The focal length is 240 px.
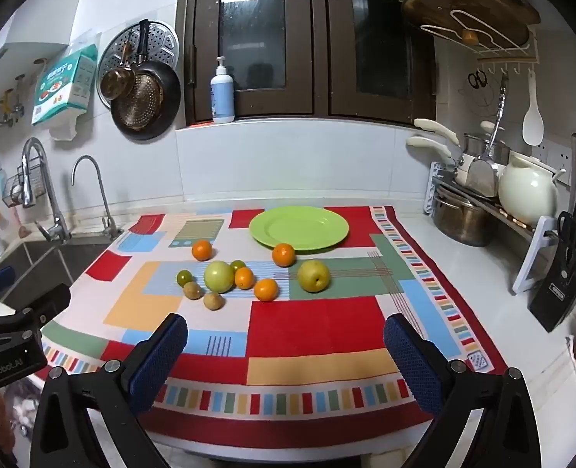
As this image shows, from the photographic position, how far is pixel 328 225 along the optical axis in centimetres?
54.2

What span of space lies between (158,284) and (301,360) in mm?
277

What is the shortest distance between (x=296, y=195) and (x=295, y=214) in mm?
63

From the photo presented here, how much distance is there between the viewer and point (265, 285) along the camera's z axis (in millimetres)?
333

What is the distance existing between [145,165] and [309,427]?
27.61 inches

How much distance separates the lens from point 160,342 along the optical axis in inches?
2.87

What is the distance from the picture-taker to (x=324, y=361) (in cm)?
24.4

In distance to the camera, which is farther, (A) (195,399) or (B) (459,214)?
(B) (459,214)

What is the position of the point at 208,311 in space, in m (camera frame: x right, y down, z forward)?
(-0.115, 0.111, 0.315)

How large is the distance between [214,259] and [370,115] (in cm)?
56.7

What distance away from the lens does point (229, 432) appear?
0.535 feet

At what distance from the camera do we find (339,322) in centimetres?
29.9

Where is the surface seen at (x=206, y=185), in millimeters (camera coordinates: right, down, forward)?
(-222, -133, 615)

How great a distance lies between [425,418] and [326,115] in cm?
68.3

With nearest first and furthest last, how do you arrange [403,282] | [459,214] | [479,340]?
1. [479,340]
2. [403,282]
3. [459,214]

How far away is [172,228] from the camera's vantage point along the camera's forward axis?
56.8 centimetres

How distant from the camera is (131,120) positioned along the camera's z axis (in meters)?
0.470

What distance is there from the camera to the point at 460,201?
1.507 ft

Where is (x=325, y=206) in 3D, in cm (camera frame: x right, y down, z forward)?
(10.1, -7.5, 63.5)

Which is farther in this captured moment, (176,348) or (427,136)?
(427,136)

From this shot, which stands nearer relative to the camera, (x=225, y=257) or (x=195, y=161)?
(x=225, y=257)

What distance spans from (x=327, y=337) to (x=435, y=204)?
1.686ft

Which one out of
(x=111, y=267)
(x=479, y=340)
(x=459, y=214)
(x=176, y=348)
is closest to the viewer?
(x=176, y=348)
